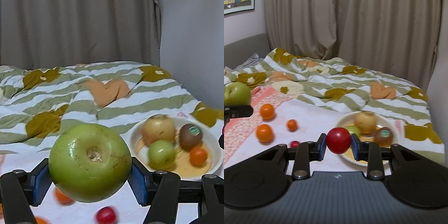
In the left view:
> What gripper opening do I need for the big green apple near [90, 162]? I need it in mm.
47 millimetres
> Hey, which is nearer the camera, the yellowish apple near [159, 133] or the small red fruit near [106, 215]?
The small red fruit
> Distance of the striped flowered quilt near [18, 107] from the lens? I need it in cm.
99.8 centimetres
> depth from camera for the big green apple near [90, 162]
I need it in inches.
4.8 inches
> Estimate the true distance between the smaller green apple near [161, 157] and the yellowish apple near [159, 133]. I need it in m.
0.061 metres
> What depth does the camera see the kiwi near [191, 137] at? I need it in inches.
16.7 inches
